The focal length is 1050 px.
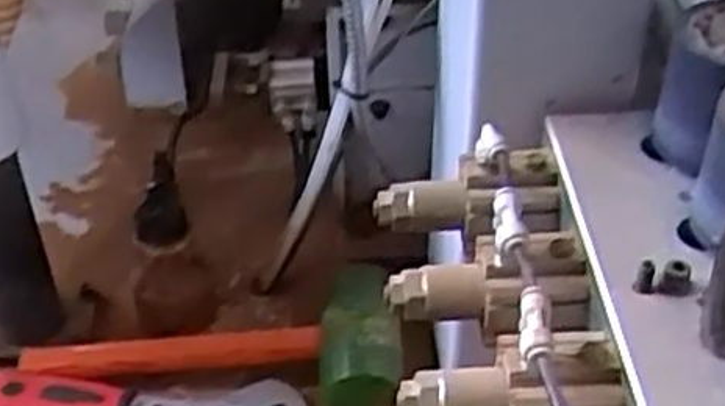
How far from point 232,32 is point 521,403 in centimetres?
66.5

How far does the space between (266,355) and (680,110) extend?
1.287ft

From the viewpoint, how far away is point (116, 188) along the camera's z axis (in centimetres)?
106.4

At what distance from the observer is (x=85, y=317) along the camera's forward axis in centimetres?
92.8

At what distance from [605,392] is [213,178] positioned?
686mm

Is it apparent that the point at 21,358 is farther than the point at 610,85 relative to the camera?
Yes

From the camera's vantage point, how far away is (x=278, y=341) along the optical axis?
33.38 inches

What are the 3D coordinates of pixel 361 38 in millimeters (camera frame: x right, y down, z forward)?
(-1, -128, 828)

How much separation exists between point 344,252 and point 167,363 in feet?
0.702

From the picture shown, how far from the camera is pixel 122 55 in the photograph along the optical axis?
3.911 ft

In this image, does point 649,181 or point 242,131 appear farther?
point 242,131

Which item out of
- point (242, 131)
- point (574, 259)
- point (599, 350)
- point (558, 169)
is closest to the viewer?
point (599, 350)

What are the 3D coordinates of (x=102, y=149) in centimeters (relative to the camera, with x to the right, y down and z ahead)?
(-28.6, -5.9, 114.7)

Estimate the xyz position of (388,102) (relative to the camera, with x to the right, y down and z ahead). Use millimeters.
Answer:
(22, -88, 926)

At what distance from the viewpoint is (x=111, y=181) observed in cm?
107.9

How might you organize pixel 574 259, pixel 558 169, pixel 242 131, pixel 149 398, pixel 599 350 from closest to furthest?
pixel 599 350
pixel 574 259
pixel 558 169
pixel 149 398
pixel 242 131

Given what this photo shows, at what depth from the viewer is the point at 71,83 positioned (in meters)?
1.186

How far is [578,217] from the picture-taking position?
58.0 cm

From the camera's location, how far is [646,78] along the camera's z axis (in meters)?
0.643

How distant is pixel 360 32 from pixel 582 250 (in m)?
0.341

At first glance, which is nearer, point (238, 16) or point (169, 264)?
point (169, 264)

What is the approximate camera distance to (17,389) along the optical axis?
83.7cm

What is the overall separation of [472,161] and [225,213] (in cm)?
58.7
